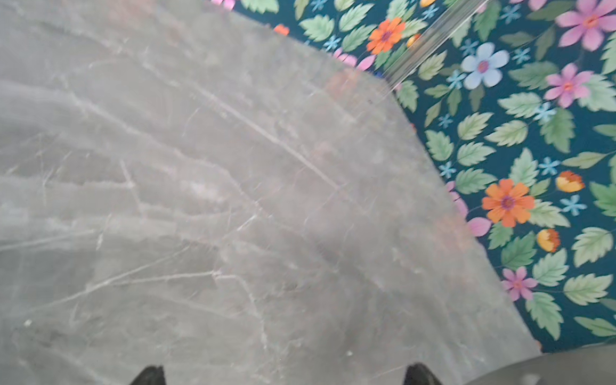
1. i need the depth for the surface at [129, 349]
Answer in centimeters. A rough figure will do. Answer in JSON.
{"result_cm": 22}
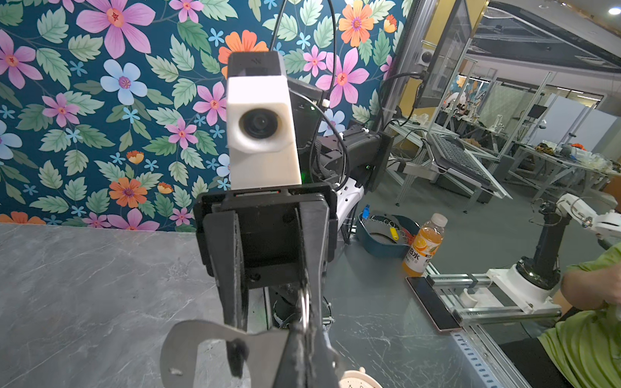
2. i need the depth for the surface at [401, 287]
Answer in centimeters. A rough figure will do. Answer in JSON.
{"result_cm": 76}
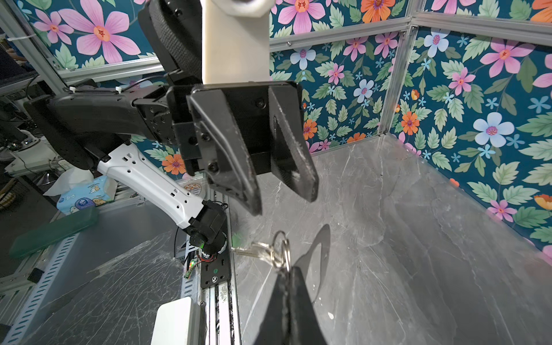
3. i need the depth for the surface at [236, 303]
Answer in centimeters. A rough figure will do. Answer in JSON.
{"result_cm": 44}
